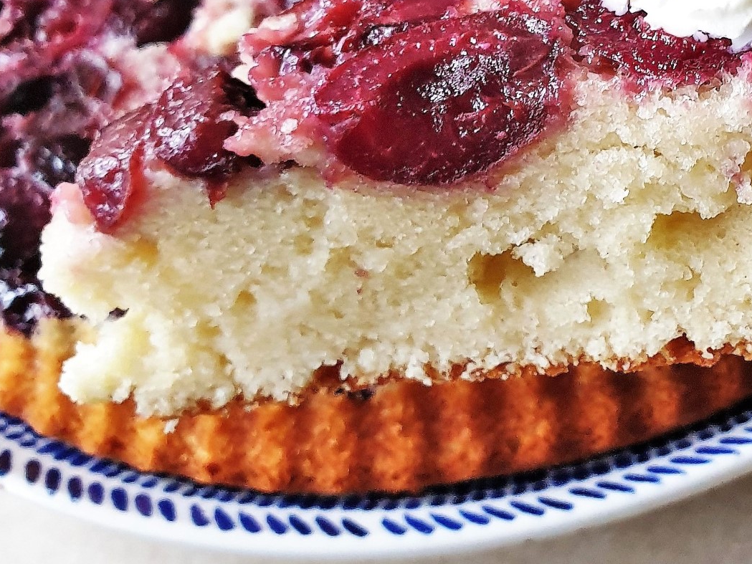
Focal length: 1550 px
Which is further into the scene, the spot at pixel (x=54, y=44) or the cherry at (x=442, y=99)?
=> The spot at pixel (x=54, y=44) is the more distant one.
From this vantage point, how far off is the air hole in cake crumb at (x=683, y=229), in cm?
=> I'd say 14.0 cm.
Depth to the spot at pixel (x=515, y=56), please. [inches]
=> Around 5.2 in.
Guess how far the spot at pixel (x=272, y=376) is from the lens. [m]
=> It's about 0.148 m away.
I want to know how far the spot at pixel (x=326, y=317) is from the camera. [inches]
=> Looks like 5.7 in.
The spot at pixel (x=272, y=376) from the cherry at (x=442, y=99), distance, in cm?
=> Close to 3.5 cm.
